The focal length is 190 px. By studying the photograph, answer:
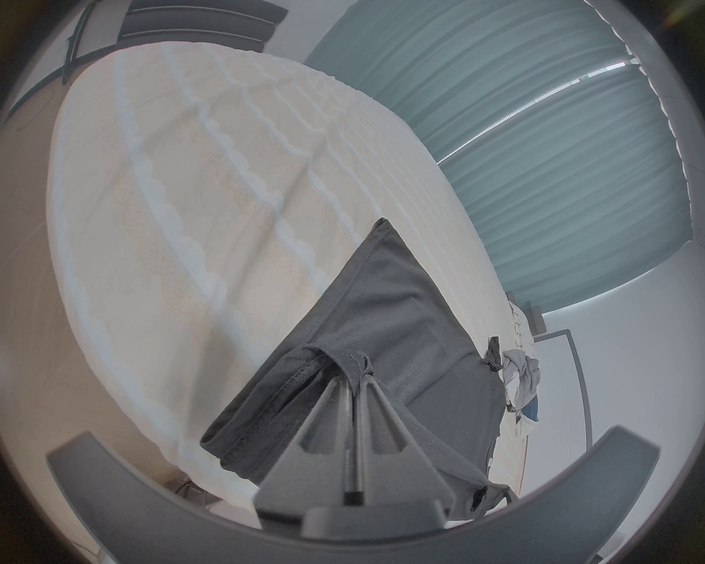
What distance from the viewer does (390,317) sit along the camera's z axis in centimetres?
19.9

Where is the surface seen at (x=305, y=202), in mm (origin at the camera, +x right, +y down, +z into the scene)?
(-45, -78, 176)

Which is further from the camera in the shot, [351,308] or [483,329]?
[483,329]

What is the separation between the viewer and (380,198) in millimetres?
282

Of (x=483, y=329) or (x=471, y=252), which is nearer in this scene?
(x=483, y=329)

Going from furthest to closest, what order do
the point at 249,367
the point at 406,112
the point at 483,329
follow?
the point at 406,112
the point at 483,329
the point at 249,367

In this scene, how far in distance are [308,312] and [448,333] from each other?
246mm

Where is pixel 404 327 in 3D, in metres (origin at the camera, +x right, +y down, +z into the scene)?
(0.059, 0.051, 0.208)

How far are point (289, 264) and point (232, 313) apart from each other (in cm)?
5.7

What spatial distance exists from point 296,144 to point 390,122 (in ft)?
2.152

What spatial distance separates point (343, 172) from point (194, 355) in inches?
10.20

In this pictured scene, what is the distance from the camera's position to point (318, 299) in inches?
6.05

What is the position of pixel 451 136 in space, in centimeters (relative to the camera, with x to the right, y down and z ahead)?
(72.8, -106.0, 107.3)

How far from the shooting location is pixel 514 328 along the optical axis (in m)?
1.082

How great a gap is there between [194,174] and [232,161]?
38mm

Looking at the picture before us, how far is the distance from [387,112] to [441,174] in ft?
1.454

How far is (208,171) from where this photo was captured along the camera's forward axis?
116mm

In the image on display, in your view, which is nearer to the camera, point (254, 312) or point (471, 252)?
point (254, 312)

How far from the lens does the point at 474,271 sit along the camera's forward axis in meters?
0.574

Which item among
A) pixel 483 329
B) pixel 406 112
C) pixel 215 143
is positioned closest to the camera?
pixel 215 143

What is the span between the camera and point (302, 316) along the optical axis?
5.49 inches

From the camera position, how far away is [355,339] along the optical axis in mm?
158

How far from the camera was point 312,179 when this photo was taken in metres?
0.193
